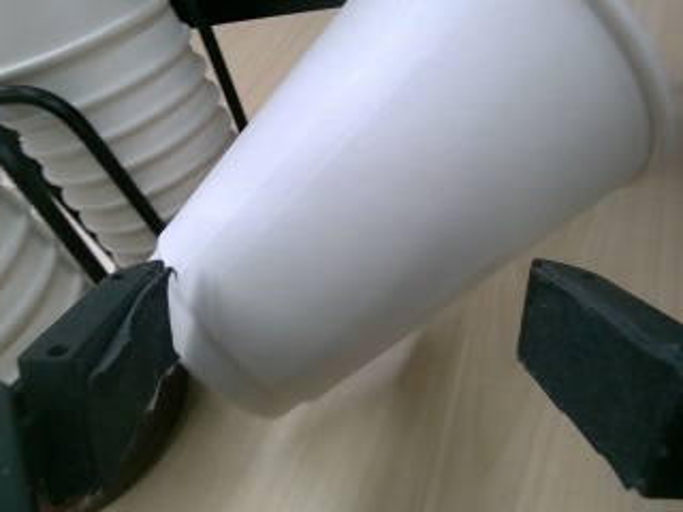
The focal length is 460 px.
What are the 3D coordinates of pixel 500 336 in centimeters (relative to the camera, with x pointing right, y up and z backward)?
(6.3, -3.2, -19.1)

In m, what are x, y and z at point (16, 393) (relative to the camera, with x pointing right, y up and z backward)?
(-0.046, -0.020, -0.061)

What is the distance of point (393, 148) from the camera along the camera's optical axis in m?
0.112

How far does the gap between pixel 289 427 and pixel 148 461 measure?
60 mm

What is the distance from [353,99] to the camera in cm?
11.2

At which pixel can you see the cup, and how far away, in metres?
[413,182], 0.115 metres

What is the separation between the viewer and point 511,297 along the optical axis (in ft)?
0.665

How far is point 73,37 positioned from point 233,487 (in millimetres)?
170

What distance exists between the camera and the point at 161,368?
0.089 m

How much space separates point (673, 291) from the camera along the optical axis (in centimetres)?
18.9

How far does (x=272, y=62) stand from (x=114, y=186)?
0.996 ft

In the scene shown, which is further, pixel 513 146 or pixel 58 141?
pixel 58 141

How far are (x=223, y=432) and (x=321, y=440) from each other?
4.2 centimetres

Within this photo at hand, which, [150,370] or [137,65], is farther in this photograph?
[137,65]

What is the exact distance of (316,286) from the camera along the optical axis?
12.3 cm

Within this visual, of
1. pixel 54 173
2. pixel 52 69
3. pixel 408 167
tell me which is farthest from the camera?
pixel 54 173

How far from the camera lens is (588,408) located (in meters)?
0.081

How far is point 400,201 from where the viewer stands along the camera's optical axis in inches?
4.57
